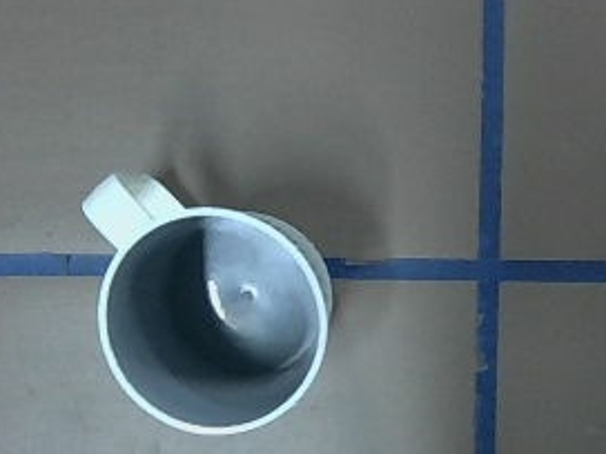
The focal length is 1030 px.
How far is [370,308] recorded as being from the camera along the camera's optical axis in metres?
0.470

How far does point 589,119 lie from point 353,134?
105mm

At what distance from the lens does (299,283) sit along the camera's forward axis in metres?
0.473

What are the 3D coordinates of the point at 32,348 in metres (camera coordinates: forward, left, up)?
(0.483, 0.125, -0.056)

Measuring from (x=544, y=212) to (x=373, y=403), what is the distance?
0.384 feet

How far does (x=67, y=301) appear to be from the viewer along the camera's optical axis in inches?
18.94

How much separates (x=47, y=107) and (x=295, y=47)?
11.4 centimetres

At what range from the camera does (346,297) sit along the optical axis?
1.545 ft

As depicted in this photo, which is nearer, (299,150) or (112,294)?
(112,294)

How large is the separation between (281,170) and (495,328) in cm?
12.1

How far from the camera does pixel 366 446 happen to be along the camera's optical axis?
0.472 meters

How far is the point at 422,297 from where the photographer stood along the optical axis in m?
0.468

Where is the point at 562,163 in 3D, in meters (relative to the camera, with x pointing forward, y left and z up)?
(0.461, -0.116, 0.028)

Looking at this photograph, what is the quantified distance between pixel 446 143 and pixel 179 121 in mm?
120

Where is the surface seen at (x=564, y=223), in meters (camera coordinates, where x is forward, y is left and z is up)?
(0.462, -0.118, 0.002)

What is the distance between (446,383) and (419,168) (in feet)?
0.326

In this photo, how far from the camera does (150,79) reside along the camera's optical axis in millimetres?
475

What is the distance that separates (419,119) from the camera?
18.35 inches

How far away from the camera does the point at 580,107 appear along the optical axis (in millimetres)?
460
